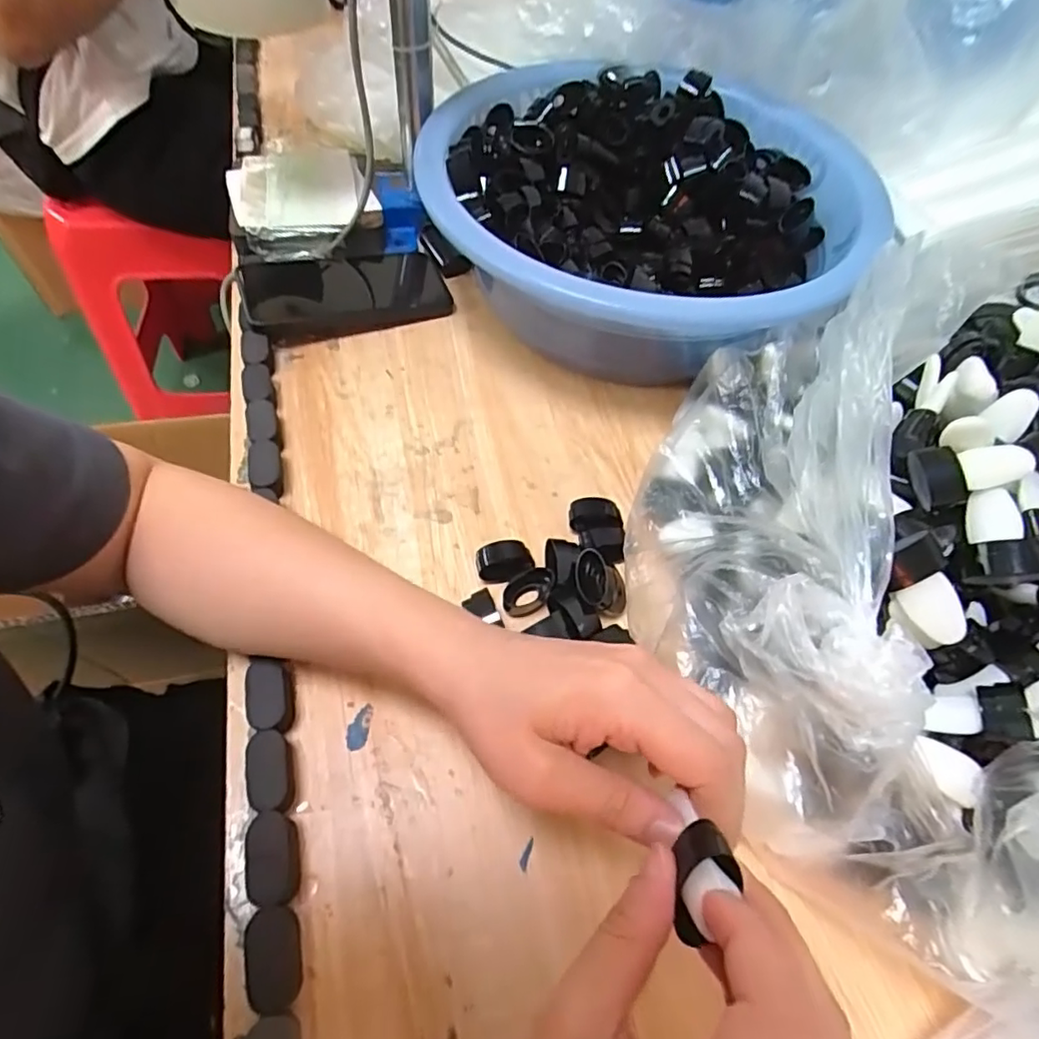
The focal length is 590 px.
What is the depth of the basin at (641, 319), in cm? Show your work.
Endpoints: (414, 150), (895, 232)
True size ≈ 40.1 cm
Size in pixels = √((895 − 414)² + (232 − 150)²) = 488 px
Distance from the camera = focal length × true size ÷ size in pixels = 590 × 40.1 ÷ 488 = 48.5 cm
